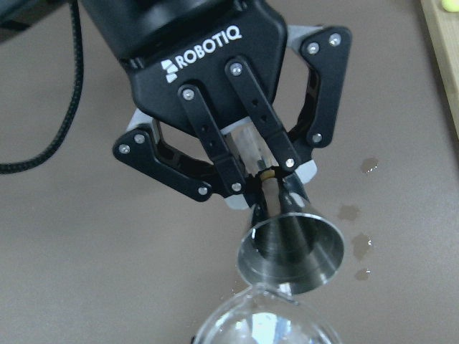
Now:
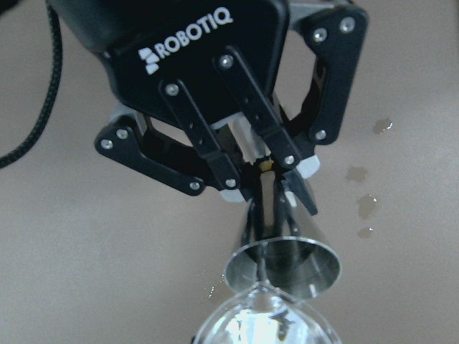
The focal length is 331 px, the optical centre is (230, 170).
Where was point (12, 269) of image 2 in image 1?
out of view
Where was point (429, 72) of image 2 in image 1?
[407, 114]
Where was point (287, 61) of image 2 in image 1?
[276, 106]
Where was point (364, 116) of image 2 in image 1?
[351, 156]
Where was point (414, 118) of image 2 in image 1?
[398, 157]
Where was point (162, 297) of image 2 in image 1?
out of view
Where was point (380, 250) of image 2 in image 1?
[379, 293]
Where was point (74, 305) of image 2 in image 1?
out of view
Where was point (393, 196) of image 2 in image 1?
[386, 234]
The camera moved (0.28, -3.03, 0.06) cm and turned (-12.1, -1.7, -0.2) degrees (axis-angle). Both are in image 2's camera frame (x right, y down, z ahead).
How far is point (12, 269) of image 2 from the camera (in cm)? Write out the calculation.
Same point in image 1: out of view, so can't triangulate
Depth by eye ≈ 39.1 cm
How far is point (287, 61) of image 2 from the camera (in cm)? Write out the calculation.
Same point in image 1: (276, 106)
Lens distortion: small
With the camera's turn undone = (276, 106) rotated by (12.1, 1.7, 0.2) degrees = (290, 29)
Shift in y = 29 - 61 = -32 px
Pixels from centre = 29 - 170 = -141 px
Depth = (focal length * move down - pixels from centre * move ahead) / shift = (331 * (-3.03) - (-141) * 0.06) / (-32) = (-1002.93 - (-8.46)) / (-32) = -994.47 / (-32) = 31.1 cm
